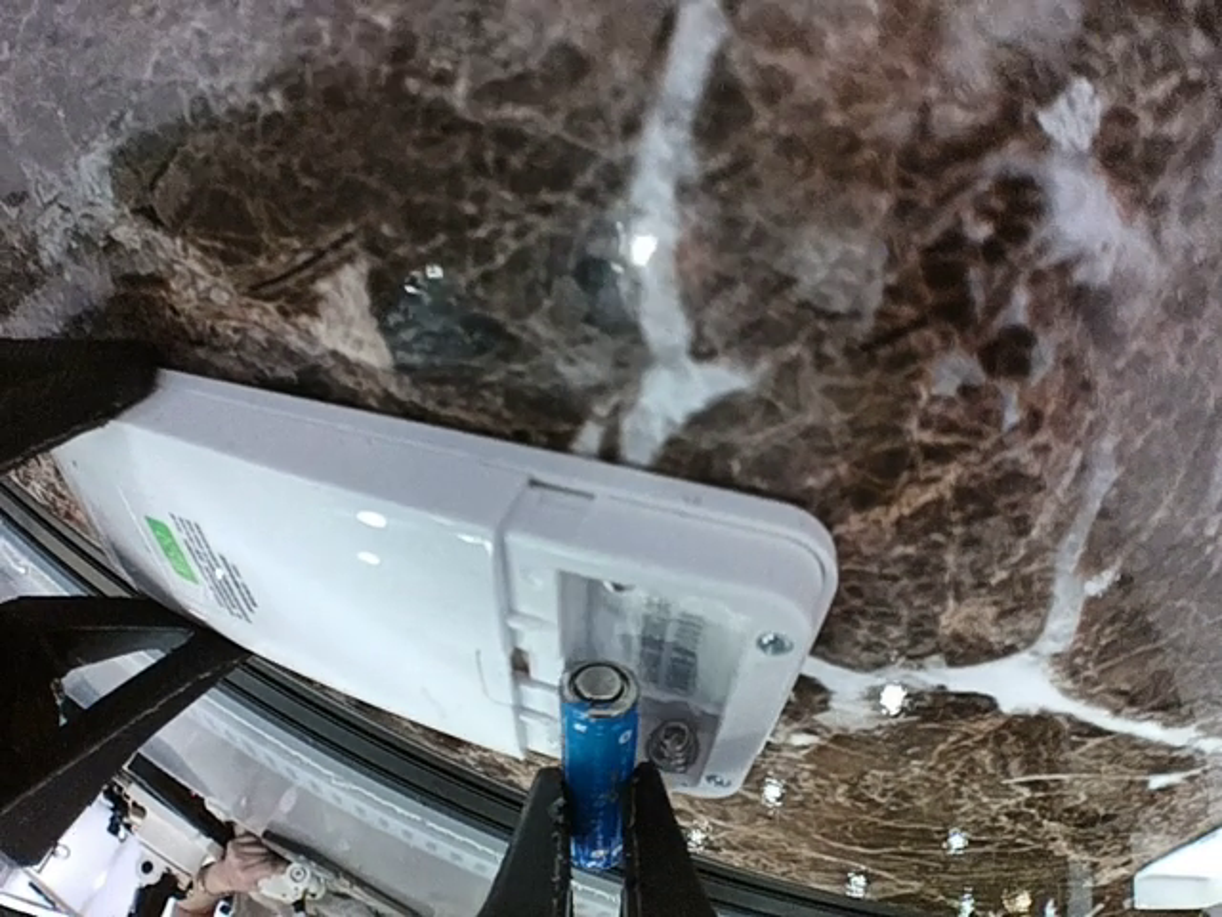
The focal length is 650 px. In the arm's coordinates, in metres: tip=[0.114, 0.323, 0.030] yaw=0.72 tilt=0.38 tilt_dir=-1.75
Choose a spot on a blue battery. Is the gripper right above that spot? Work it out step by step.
Blue battery: pixel (598, 746)
Going straight down, the gripper lands at: (595, 792)
Gap right in the image: about 0.001 m
Gap up in the image: about 0.022 m
Image right, in the arm's axes = (cos(yaw), sin(yaw)) = (cos(0.72), sin(0.72)) = (0.752, 0.659)
Image up, in the arm's axes = (-sin(yaw), cos(yaw)) = (-0.659, 0.752)
Move = gap right * image right + gap up * image up = 0.001 * (0.752, 0.659) + 0.022 * (-0.659, 0.752) = (-0.014, 0.017) m
New position = tip + move = (0.114, 0.323) + (-0.014, 0.017) = (0.100, 0.340) m
Distance to move = sqrt((-0.014)^2 + 0.017^2) = 0.022 m
Lined up (within 0.02 m)? 0.022 >= 0.02, so no
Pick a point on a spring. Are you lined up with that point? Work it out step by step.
Spring: pixel (673, 742)
Going straight down, the gripper lands at: (595, 792)
Gap right in the image: about 0.009 m
Gap up in the image: about 0.011 m
Image right, in the arm's axes = (cos(yaw), sin(yaw)) = (cos(0.72), sin(0.72)) = (0.752, 0.659)
Image up, in the arm's axes = (-sin(yaw), cos(yaw)) = (-0.659, 0.752)
Move = gap right * image right + gap up * image up = 0.009 * (0.752, 0.659) + 0.011 * (-0.659, 0.752) = (0.000, 0.014) m
New position = tip + move = (0.114, 0.323) + (0.000, 0.014) = (0.114, 0.337) m
Distance to move = sqrt(0.000^2 + 0.014^2) = 0.014 m
Lined up (within 0.02 m)? 0.014 < 0.02, so yes
